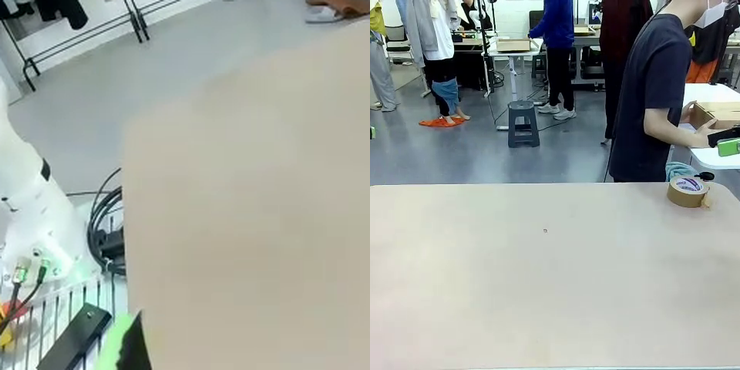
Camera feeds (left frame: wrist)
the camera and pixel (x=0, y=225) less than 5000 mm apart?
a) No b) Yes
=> b
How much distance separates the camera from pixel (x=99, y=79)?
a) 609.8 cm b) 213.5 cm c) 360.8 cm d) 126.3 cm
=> c
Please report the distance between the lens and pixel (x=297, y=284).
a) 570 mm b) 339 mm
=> a
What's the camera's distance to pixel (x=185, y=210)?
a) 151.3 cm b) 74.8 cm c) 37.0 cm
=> b
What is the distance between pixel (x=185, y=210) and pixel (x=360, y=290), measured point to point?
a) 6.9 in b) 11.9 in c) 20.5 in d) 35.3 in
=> b
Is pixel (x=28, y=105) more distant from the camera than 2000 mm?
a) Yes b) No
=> a
